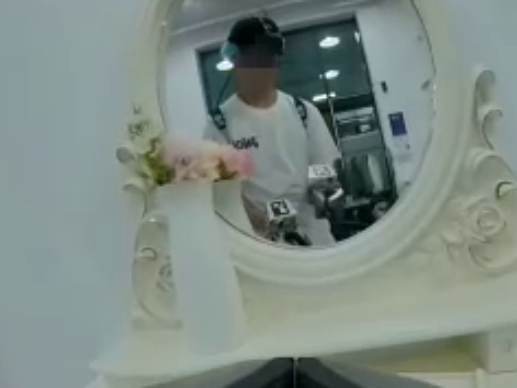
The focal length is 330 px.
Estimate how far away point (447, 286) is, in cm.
47.4
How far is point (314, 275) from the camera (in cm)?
48.9
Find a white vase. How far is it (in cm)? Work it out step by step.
Pixel: (202, 268)
Edge pixels: (175, 271), (231, 261)
Span in pixels = sqrt((231 - 175)^2 + (271 - 261)^2) = 57 px
Physical span: about 7.8 cm
Depth = focal length * physical span / span in pixels = 330 * 7.8 / 57 = 45.2 cm
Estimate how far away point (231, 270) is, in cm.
44.5
